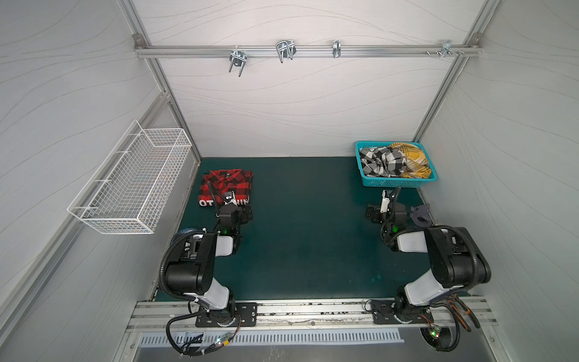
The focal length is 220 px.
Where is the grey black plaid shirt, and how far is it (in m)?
(387, 161), 1.091 m
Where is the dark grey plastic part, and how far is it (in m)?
(422, 210), 0.979 m
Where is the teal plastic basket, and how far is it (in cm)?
(399, 164), 104.4 cm
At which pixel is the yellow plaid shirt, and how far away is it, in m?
(417, 165), 1.069 m
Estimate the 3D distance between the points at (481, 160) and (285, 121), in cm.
81.3
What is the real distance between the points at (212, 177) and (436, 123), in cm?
111.9
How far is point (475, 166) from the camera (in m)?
0.822
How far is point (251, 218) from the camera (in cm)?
90.7
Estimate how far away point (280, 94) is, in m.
0.980
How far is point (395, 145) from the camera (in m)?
1.161
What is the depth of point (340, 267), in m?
0.867
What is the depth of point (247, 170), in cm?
114.1
